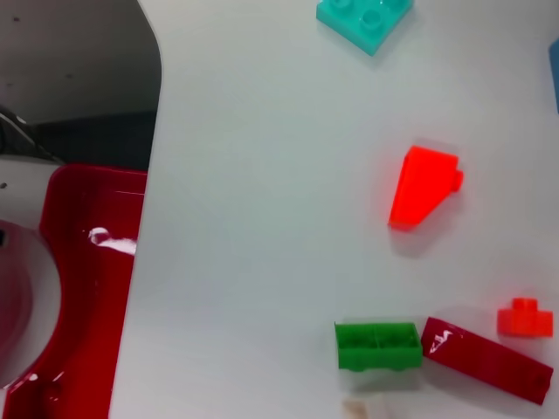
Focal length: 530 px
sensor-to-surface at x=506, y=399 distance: 20.4 centimeters
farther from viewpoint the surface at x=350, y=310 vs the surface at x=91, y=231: the surface at x=91, y=231
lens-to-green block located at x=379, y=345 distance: 19.8 centimeters
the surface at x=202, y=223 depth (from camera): 22.0 centimeters
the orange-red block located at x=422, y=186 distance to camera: 20.7 centimeters
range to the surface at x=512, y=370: 19.7 centimeters
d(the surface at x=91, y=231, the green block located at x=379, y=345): 55.3 centimeters
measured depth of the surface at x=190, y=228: 22.0 centimeters
